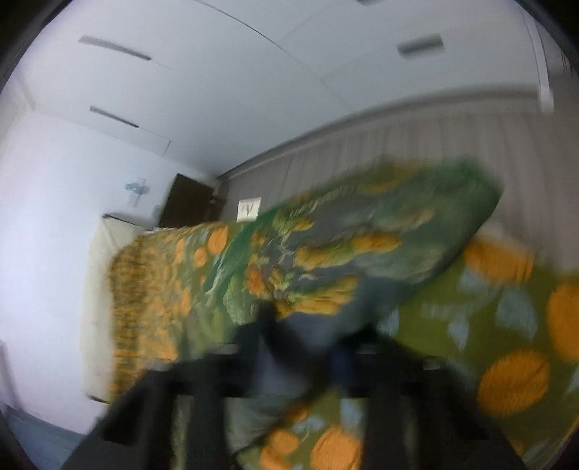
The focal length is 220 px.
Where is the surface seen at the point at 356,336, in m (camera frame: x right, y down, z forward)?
(0.027, 0.036, 0.084)

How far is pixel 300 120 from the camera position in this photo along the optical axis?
0.866 m

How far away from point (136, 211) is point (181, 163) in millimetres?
565

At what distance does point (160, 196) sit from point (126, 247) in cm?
58.0

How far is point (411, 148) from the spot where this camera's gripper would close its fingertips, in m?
0.668

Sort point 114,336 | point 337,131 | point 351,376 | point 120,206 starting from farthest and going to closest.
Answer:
point 120,206, point 114,336, point 337,131, point 351,376

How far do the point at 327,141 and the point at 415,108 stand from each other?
0.429m

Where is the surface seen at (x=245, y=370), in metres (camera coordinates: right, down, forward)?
(-0.017, 0.044, 0.071)

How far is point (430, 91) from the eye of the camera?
1.554ft

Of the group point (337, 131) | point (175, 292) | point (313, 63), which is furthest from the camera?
point (337, 131)

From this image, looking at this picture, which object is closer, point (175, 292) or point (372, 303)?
point (372, 303)

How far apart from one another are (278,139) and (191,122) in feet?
1.720

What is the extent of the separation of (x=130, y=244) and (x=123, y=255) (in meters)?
0.094

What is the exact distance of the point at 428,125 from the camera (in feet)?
1.739

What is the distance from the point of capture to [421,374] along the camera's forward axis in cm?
5.4

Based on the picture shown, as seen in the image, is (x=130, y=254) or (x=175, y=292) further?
(x=130, y=254)

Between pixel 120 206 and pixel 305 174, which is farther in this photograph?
pixel 120 206

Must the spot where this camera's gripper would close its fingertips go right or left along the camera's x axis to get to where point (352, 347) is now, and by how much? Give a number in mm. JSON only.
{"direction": "right", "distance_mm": 23}

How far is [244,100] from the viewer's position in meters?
0.792

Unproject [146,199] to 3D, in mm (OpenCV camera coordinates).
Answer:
(-1206, -408, 1527)

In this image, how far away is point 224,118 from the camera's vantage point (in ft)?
3.147

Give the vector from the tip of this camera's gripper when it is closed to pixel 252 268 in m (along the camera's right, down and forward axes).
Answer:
(-0.030, -0.022, 0.031)

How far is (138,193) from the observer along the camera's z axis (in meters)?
1.479

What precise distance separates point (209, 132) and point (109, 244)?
3.517 ft

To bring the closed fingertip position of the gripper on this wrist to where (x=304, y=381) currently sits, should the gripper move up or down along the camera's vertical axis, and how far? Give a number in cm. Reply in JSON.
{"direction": "down", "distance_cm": 2.5}

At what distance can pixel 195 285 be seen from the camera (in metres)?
0.248

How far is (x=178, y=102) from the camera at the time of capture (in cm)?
84.2
